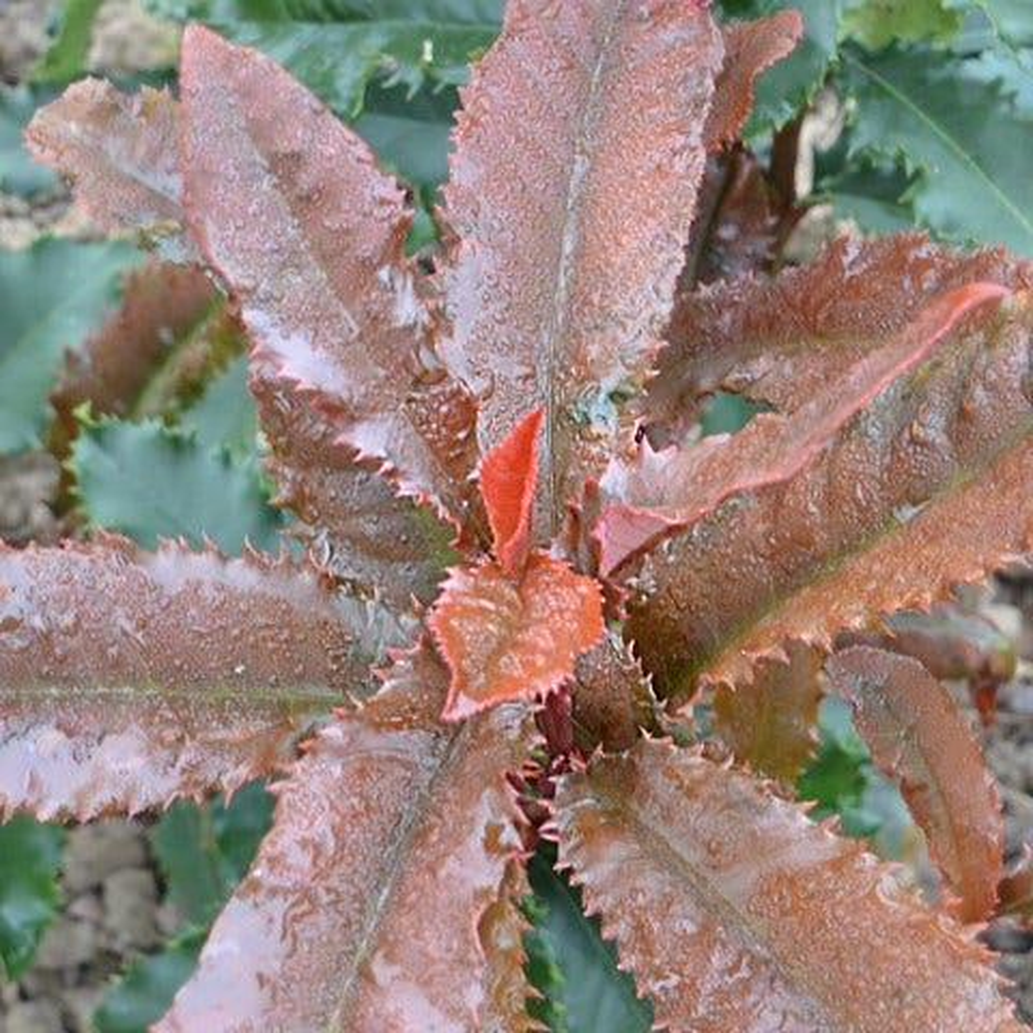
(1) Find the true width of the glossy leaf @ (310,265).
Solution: around 0.029 m
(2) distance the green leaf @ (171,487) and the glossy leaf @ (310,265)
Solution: around 0.104 m
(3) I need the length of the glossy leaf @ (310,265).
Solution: around 0.084 m
